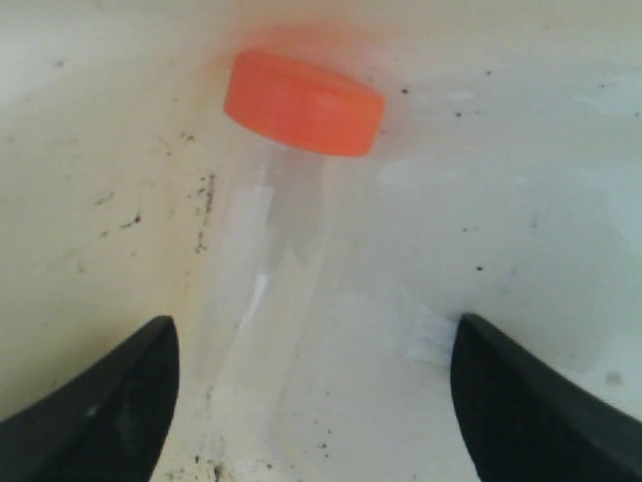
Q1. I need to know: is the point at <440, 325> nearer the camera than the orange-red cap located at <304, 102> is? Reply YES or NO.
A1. NO

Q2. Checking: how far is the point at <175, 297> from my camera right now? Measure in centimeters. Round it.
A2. 14 cm

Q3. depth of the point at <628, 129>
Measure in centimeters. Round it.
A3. 10 cm

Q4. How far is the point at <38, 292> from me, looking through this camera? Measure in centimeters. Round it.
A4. 10 cm

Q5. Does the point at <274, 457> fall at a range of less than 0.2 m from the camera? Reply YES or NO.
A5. YES

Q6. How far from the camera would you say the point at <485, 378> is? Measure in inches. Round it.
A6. 4 in

